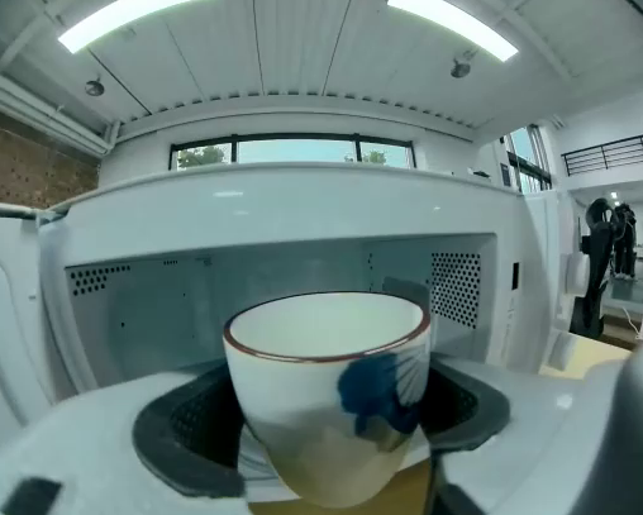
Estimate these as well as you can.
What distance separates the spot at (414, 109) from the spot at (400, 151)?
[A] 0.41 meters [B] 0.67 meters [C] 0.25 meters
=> B
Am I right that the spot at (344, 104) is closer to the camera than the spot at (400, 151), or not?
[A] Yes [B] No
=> A
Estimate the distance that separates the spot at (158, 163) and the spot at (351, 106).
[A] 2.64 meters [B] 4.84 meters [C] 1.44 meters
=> A
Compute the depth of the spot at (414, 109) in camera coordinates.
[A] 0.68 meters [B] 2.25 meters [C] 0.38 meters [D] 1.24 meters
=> B
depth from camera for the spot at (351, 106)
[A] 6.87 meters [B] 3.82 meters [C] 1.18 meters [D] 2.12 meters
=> D
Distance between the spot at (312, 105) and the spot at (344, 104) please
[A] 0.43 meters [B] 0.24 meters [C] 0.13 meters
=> A
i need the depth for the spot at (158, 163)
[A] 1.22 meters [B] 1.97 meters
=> B
